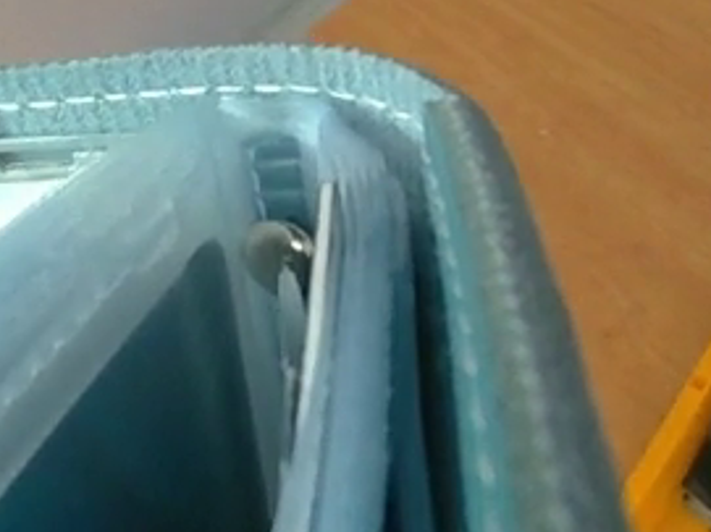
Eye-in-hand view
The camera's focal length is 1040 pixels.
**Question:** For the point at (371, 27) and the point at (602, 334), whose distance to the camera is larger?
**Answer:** The point at (371, 27)

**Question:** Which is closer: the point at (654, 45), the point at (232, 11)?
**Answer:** The point at (654, 45)

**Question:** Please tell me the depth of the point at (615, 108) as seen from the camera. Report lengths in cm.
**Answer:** 62.7 centimeters

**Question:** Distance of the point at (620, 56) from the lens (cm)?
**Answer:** 64.7 centimeters

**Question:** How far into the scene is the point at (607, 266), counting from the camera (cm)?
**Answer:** 57.1 centimeters

